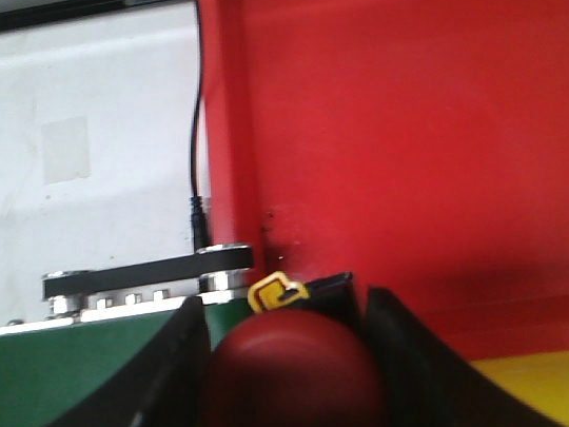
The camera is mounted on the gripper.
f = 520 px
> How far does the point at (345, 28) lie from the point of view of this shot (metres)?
0.319 m
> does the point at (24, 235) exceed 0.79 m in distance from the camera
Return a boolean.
False
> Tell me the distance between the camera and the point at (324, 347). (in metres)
0.098 m
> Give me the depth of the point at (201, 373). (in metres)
0.098 m
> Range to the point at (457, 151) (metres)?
0.300 m
